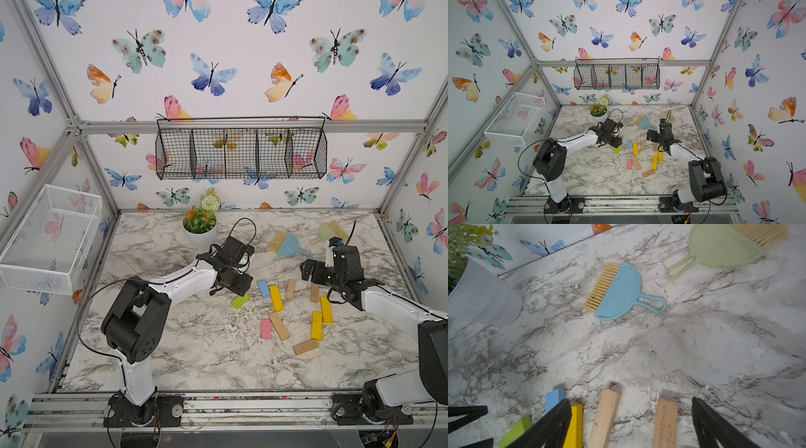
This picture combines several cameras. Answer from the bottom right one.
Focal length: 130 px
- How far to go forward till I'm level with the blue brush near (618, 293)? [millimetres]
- 188 millimetres
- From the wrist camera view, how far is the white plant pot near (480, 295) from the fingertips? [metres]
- 0.363 metres
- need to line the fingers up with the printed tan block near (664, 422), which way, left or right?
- right
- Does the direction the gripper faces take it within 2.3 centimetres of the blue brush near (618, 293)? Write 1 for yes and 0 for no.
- 0
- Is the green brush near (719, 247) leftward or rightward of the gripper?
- right
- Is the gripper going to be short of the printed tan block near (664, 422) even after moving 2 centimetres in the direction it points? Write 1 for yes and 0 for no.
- 1
